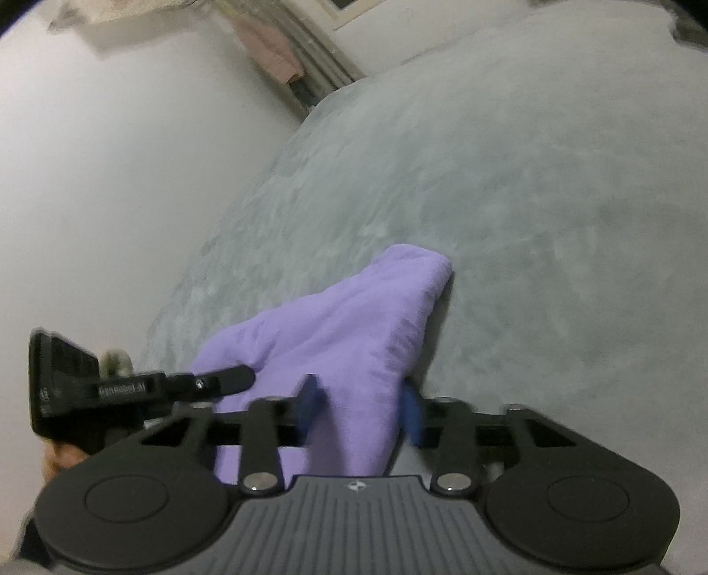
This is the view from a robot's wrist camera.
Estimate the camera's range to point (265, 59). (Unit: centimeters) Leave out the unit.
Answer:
175.5
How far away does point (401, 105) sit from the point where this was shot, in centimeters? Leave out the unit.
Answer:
56.3
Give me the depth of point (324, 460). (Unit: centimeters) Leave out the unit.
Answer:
13.4
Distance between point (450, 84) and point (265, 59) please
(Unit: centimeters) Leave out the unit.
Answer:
199.1
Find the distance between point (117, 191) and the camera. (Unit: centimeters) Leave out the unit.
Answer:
111.2
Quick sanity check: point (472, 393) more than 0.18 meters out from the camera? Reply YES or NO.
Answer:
NO.
